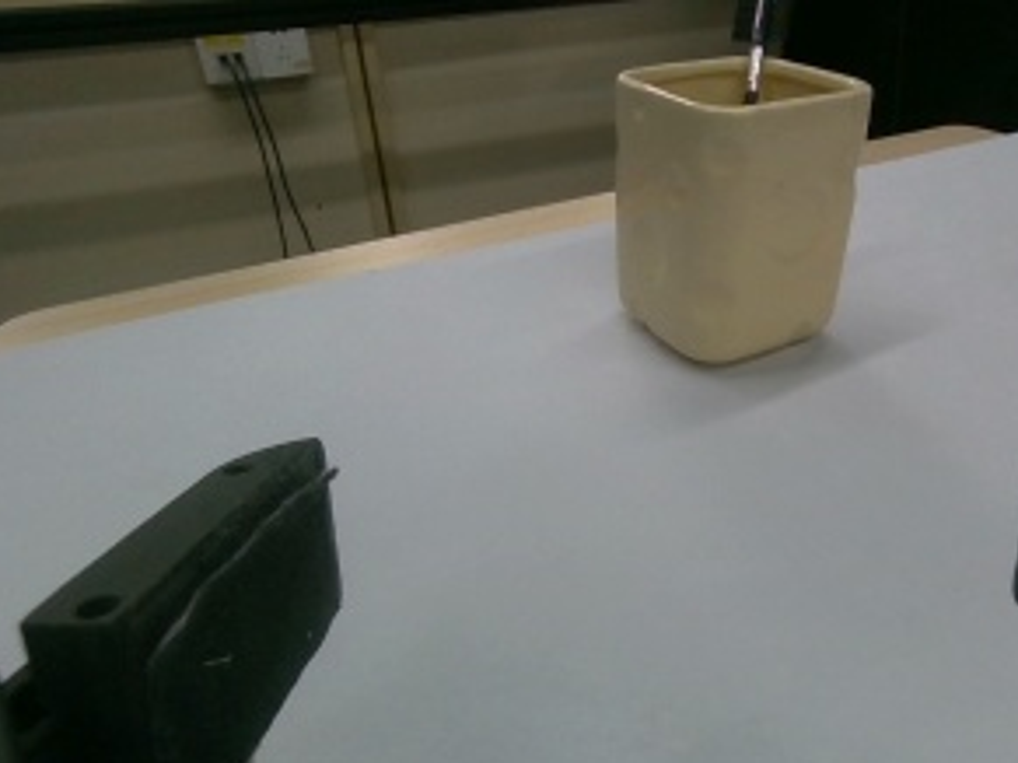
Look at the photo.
To fit around the cup, the fingers should spread 0.10 m.
The maximum extent of the cup is roughly 0.14 m.
Relative to the camera, the cup sits at a depth of 0.27 m.
